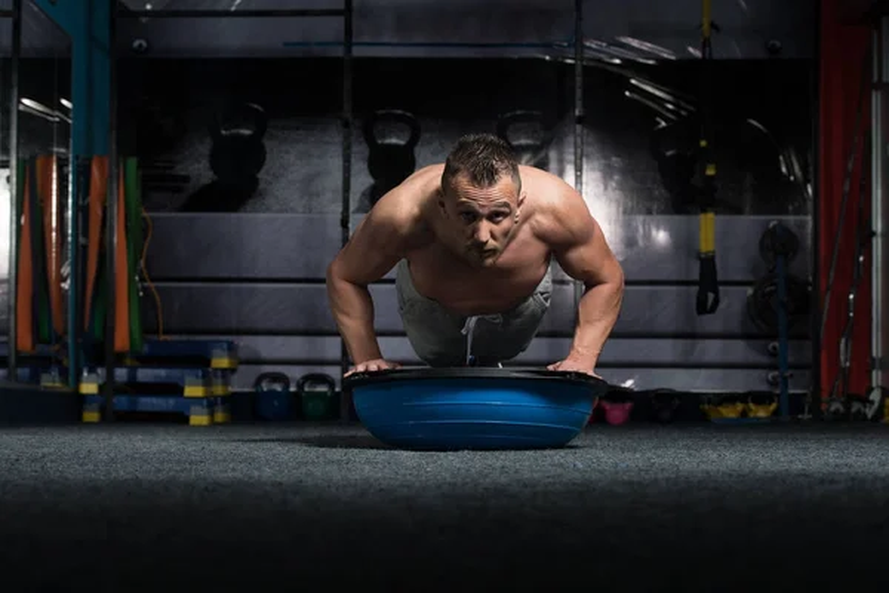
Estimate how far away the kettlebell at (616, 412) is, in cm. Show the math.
Edges: (599, 404), (633, 404)
Actual size ≈ 19.8 cm
Size in pixels = 633 - 599 = 34 px
Focal length ≈ 1220 px
Depth = focal length * actual size / size in pixels = 1220 * 19.8 / 34 = 710.5 cm
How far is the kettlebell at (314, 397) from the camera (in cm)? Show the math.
Edges: (316, 372), (316, 421)
Actual size ≈ 28.9 cm
Size in pixels = 421 - 372 = 49 px
Depth = focal length * actual size / size in pixels = 1220 * 28.9 / 49 = 719.6 cm
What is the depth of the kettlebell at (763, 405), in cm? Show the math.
Edges: (745, 405), (777, 405)
Actual size ≈ 19.1 cm
Size in pixels = 777 - 745 = 32 px
Depth = focal length * actual size / size in pixels = 1220 * 19.1 / 32 = 728.2 cm
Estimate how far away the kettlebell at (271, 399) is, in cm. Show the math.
Edges: (273, 371), (273, 421)
Actual size ≈ 30.2 cm
Size in pixels = 421 - 371 = 50 px
Depth = focal length * actual size / size in pixels = 1220 * 30.2 / 50 = 736.9 cm
